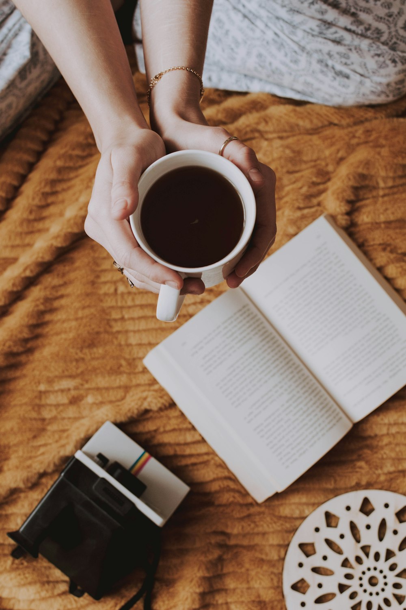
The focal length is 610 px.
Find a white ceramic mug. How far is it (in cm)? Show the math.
Location: (208, 271)
Opposite edges: (175, 319), (205, 151)
Span in pixels = sqrt((205 - 175)^2 + (319 - 151)^2) = 171 px
True span ≈ 12.4 cm
Depth = focal length * true span / span in pixels = 610 * 12.4 / 171 = 44.2 cm
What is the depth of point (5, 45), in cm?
68.6
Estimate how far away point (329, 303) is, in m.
0.679
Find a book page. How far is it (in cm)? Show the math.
Location: (254, 388)
Opposite edges: (194, 316), (314, 461)
Span in pixels = sqrt((314 - 194)^2 + (461 - 316)^2) = 188 px
True span ≈ 20.4 cm
Depth = focal length * true span / span in pixels = 610 * 20.4 / 188 = 66.2 cm
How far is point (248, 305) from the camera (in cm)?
67.6
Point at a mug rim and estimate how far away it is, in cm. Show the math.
Location: (225, 164)
Opposite edges: (184, 272), (208, 151)
Span in pixels = sqrt((208 - 184)^2 + (272 - 151)^2) = 123 px
True span ≈ 8.7 cm
Depth = focal length * true span / span in pixels = 610 * 8.7 / 123 = 43.1 cm
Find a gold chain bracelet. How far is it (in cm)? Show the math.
Location: (170, 69)
Opposite edges: (150, 82), (201, 76)
Span in pixels = sqrt((201 - 150)^2 + (82 - 76)^2) = 51 px
True span ≈ 4.6 cm
Depth = focal length * true span / span in pixels = 610 * 4.6 / 51 = 55.0 cm
